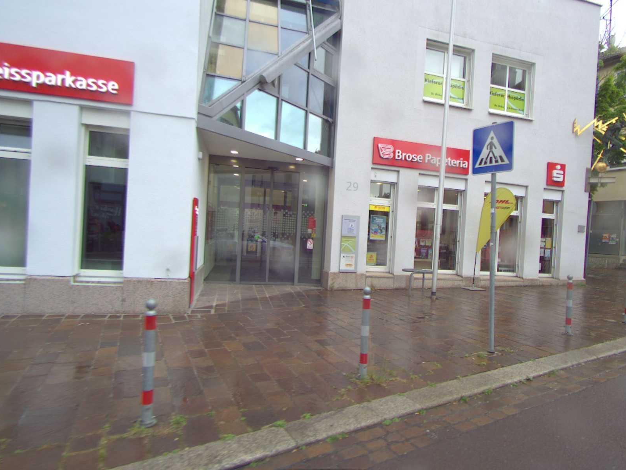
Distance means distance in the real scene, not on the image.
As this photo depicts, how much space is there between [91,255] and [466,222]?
29.8 feet

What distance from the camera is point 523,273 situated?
1129cm

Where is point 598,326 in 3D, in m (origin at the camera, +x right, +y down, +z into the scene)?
(5.28, 1.62, 6.93)

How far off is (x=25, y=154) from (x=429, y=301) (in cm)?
797

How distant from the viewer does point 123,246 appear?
6332 mm

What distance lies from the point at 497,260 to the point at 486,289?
5.24 ft

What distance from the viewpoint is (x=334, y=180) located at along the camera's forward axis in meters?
9.62

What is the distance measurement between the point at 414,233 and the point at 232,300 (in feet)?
18.0

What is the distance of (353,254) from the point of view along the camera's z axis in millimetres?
9780

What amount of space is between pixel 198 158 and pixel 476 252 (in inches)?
307

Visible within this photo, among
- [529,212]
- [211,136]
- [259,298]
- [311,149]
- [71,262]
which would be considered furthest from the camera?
[529,212]

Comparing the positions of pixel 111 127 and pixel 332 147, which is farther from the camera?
pixel 332 147

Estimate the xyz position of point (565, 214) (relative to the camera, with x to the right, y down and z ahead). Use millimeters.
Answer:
(7813, -614, 11637)

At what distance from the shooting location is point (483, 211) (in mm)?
10209

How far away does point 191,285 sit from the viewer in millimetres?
8167

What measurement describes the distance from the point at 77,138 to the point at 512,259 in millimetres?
11315

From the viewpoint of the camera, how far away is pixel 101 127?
664cm

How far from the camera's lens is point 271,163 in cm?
981

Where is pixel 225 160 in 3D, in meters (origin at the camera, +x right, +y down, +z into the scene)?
(-2.16, -1.78, 9.70)

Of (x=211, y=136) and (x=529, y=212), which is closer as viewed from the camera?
(x=211, y=136)

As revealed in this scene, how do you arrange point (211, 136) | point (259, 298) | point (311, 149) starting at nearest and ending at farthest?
point (211, 136)
point (311, 149)
point (259, 298)

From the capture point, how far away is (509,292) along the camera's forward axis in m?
9.39

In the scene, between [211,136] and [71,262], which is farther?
[211,136]
